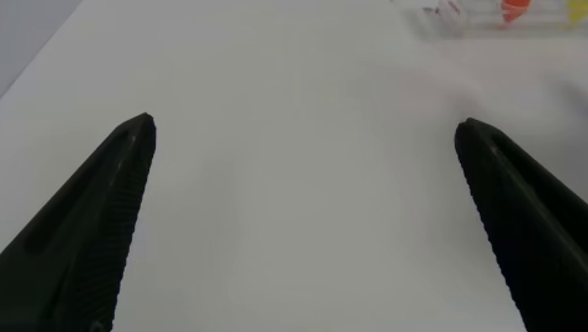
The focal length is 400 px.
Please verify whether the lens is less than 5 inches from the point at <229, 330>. No.
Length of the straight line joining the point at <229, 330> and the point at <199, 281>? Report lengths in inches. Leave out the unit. 1.4
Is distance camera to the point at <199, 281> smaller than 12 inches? Yes.
